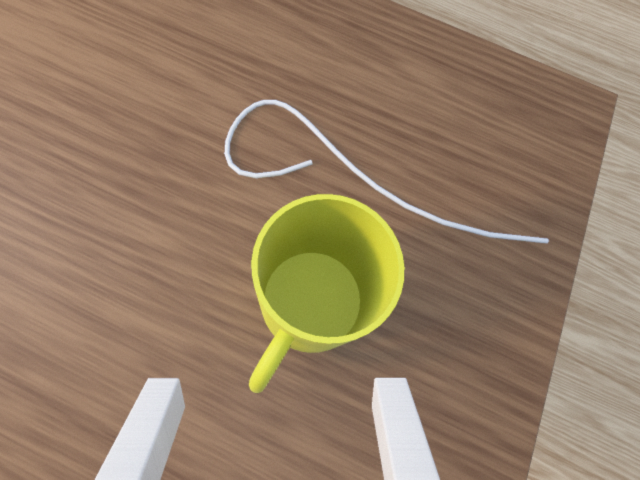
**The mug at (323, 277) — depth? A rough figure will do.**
32 cm

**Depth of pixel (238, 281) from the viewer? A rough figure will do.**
31 cm

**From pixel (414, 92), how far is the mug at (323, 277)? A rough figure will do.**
21 cm

